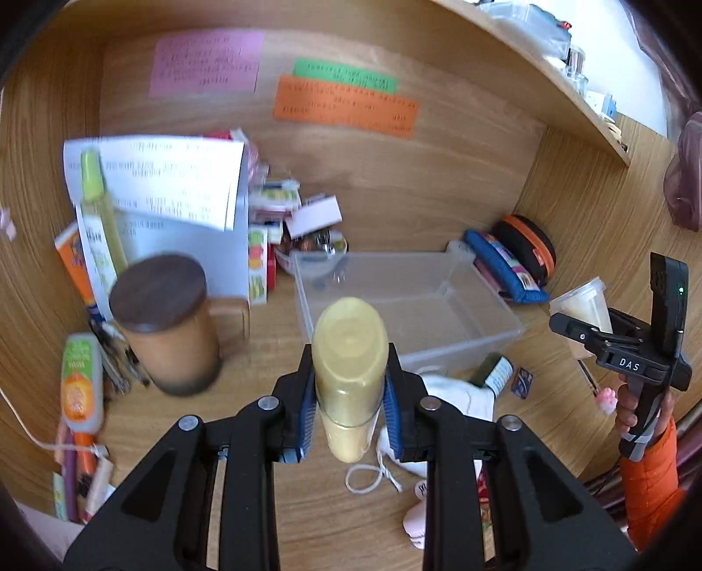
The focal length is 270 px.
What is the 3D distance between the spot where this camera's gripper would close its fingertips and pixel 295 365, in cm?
17.1

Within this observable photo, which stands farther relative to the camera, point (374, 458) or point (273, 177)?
point (273, 177)

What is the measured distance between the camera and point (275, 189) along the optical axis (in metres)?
0.288

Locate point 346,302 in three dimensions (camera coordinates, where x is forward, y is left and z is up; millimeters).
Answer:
(112, 2, -7)

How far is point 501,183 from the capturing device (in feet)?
1.554

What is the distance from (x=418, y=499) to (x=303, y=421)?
0.209 metres

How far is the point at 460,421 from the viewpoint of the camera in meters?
0.064

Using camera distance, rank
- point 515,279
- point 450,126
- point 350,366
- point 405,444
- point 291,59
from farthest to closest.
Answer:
point 515,279
point 450,126
point 291,59
point 350,366
point 405,444

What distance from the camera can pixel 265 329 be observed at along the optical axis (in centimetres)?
30.9

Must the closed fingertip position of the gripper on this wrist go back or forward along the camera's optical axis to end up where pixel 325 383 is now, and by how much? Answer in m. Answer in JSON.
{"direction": "back", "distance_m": 0.037}

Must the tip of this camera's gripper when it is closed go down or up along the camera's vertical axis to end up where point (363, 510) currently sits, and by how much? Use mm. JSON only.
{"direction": "down", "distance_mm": 160}

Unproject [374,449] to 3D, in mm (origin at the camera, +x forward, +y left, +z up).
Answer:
(222, -22, -157)

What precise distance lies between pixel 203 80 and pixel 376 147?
0.877 ft

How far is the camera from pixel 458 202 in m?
0.479

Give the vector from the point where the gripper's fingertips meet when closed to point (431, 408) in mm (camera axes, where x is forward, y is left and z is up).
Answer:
(-60, -24, -1)

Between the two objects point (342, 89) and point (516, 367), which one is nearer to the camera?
point (342, 89)

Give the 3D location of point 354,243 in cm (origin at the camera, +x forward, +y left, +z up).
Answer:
(46.9, -0.6, 7.2)

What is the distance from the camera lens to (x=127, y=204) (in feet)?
0.572

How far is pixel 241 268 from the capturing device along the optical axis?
0.288 metres

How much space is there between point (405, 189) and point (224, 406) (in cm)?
40.8

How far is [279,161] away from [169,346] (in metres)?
0.281

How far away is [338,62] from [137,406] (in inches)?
18.20

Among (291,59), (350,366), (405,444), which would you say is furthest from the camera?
(291,59)

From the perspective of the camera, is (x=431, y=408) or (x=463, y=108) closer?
(x=431, y=408)

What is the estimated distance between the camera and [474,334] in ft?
1.196

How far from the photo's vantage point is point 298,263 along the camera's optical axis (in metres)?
0.295

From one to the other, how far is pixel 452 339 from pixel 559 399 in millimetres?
213
